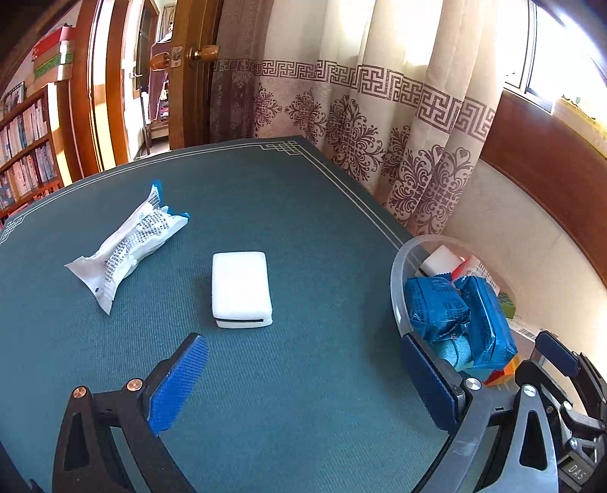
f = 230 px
- Pixel (384,234) vs pixel (428,416): is the first one nearer the camera?
- No.
- pixel (178,311) further from lens than pixel (422,176)
- No.
- Can you tell how far pixel (445,217) is from the camera? Tell me briefly.
- Pixel (445,217) sits about 11.1 inches away.
- Length of the straight line joining pixel (445,217) and pixel (178,311)? Tell me briefly.
- 13.4 inches
- Estimate, in the real 3D scene, the distance from pixel (428,416) to pixel (323,99). Tell me briefly.
- Around 20.4 inches.
- Camera-to-pixel (323,99) range? Tell me briefly.
- I'd estimate 14.8 inches.
- Could you estimate how far pixel (128,273) is from the camera? Tell me briefly.
- The camera is 6.9 inches from pixel (128,273).
